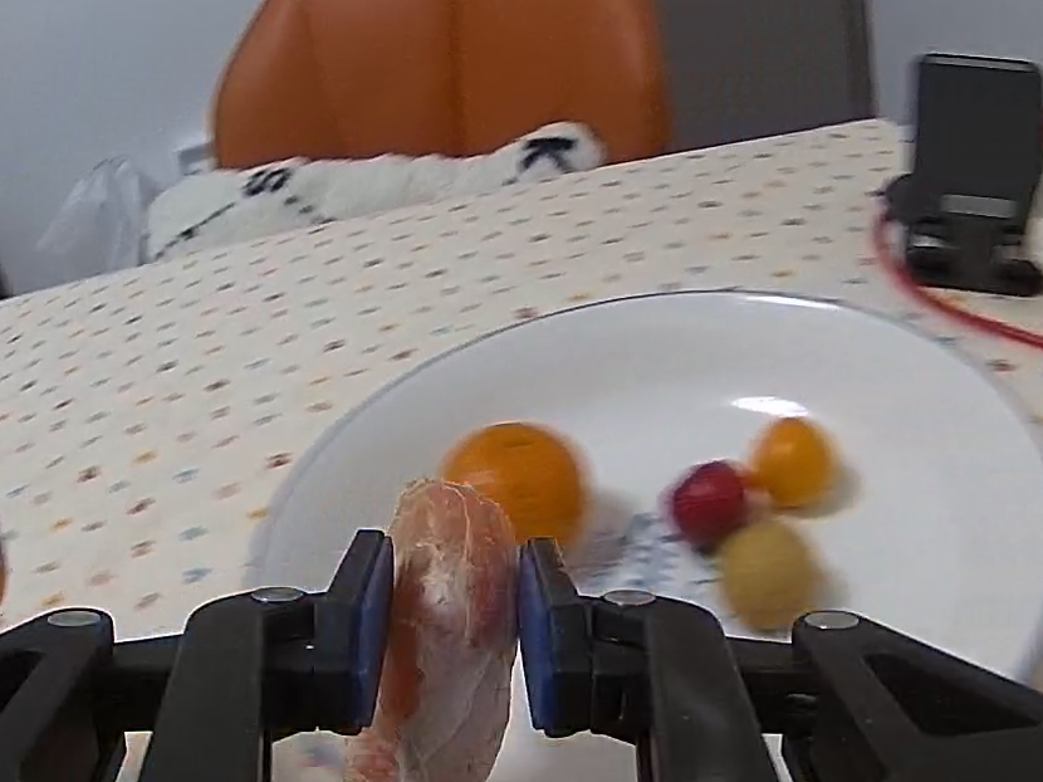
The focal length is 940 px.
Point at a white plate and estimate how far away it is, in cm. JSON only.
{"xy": [948, 534], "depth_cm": 21.5}
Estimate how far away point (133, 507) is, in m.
0.341
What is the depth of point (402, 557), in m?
0.131
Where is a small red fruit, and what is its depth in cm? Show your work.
Location: (710, 501)
Opposite edges: (677, 528), (741, 478)
Apparent size = √((741 - 677)² + (528 - 478)²) = 81 px
True size ≈ 2.2 cm
Distance from the camera = focal length × true size / apparent size = 940 × 2.2 / 81 = 25.5 cm
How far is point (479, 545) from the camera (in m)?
0.131
